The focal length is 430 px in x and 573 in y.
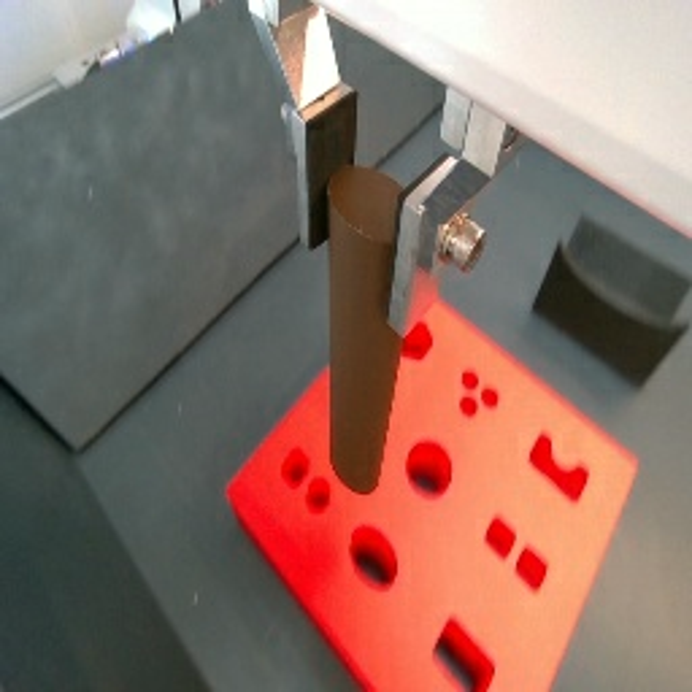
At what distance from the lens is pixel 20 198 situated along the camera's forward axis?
14.06 inches

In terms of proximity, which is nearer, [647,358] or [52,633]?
[52,633]

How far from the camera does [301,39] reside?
0.423 ft

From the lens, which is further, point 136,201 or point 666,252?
point 666,252

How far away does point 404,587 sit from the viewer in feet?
0.95

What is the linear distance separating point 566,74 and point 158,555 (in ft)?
1.24

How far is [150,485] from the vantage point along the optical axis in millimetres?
379

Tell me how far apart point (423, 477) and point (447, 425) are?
0.165 feet

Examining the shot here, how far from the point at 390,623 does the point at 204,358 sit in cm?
27.0

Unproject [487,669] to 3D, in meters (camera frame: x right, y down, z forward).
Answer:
(0.100, 0.160, 0.279)

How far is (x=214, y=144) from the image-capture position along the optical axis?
44.9cm

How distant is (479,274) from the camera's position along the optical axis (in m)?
0.49

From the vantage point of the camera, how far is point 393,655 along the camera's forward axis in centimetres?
27.3

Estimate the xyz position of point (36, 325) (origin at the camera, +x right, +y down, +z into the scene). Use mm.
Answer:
(-262, -15, 365)

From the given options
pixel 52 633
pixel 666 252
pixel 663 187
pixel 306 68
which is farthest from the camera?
pixel 666 252

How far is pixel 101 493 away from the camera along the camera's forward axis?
37.6cm

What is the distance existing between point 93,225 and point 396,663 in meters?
0.37

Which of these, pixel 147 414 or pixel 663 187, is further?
pixel 147 414

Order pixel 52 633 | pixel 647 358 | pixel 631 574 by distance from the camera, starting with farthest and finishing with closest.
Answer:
1. pixel 647 358
2. pixel 631 574
3. pixel 52 633

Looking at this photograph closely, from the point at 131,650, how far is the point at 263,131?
0.40 m

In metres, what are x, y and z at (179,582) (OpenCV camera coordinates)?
(-0.128, 0.142, 0.341)

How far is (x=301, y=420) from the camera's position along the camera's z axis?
350 mm

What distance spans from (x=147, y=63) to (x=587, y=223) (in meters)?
0.49
